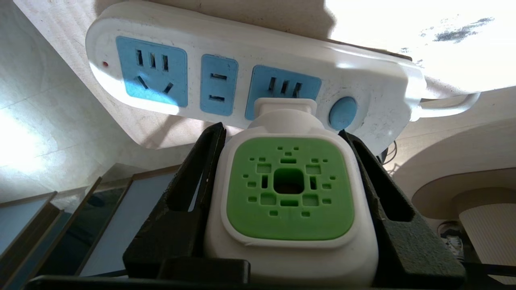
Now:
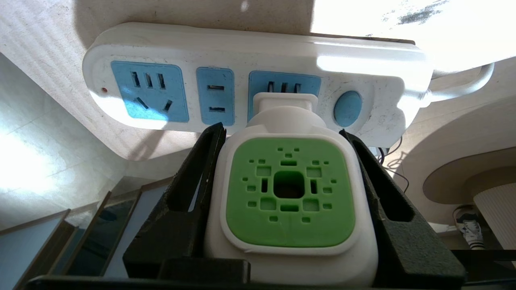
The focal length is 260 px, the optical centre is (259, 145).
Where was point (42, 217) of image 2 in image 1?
[26, 197]
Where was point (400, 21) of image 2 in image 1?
[437, 38]
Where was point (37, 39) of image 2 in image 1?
[77, 18]
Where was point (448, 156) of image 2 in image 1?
[439, 171]
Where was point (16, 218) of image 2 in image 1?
[0, 196]
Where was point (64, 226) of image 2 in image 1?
[49, 209]
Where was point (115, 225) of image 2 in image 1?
[103, 211]
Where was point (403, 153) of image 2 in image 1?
[396, 165]
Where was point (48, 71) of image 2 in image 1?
[81, 51]
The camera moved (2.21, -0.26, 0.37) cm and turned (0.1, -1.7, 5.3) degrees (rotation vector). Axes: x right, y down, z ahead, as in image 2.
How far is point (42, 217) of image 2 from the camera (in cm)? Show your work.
In image 1: (26, 197)
Lens distortion: small
With the camera's turn undone = (26, 197) rotated by (-0.1, 1.7, -5.3) degrees = (45, 217)
Parallax in x = 45 - 42 = 3 px, too small to triangulate
Depth by eye ~ 199.2 cm
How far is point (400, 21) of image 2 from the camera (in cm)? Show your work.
In image 1: (437, 38)
Lens distortion: small
With the camera's turn undone = (437, 38) rotated by (-0.1, 1.7, -5.3) degrees = (437, 20)
Parallax in x = 437 - 400 = 37 px
Pixels from centre = 437 - 259 = 178 px
Depth = (focal length * move right - pixels from centre * move ahead) / parallax = (260 * 2.21 - 178 * 0.37) / 37 = (574.6 - 65.86) / 37 = 508.74 / 37 = 13.7 cm
